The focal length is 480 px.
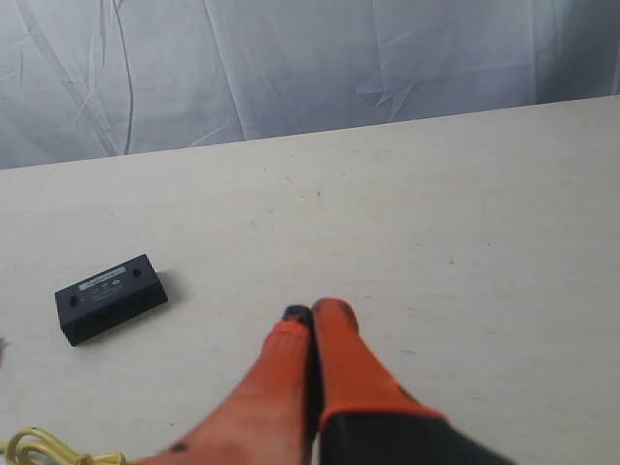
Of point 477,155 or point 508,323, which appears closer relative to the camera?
point 508,323

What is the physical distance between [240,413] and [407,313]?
31.4cm

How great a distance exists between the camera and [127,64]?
795 millimetres

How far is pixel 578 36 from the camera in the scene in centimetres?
68.4

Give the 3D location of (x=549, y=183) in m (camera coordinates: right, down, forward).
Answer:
(0.243, -0.029, 0.485)

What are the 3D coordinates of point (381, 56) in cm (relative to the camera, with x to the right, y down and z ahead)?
(11.0, -23.6, 72.9)

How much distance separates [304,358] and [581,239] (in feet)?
1.292

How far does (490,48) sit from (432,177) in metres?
0.294

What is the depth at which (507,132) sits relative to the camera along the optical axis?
597mm

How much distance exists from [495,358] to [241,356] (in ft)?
0.588

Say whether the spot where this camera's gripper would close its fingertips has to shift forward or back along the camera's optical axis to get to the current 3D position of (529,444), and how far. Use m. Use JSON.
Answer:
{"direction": "forward", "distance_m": 0.153}

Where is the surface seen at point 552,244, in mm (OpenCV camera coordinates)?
(207, 28, 409)

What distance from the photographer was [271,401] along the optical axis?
0.075m

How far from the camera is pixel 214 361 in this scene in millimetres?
359

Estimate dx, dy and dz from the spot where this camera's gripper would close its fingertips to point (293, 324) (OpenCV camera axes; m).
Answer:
(-0.005, -0.009, -0.014)

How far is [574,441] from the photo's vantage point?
27.0 cm

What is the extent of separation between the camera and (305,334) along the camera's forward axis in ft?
0.324

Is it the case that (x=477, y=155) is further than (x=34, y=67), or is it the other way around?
(x=34, y=67)

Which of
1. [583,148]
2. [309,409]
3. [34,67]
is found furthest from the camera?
[34,67]

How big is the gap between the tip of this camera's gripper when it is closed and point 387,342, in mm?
243

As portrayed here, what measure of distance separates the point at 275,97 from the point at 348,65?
0.130 metres

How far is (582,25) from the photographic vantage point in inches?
26.58

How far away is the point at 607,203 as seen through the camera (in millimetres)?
443

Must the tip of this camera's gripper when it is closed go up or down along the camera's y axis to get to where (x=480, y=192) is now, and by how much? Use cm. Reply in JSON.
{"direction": "up", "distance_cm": 5.4}

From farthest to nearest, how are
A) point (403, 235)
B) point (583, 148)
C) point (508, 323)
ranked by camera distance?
point (583, 148) > point (403, 235) > point (508, 323)

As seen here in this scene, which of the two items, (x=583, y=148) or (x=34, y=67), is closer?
(x=583, y=148)

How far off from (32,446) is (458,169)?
0.460m
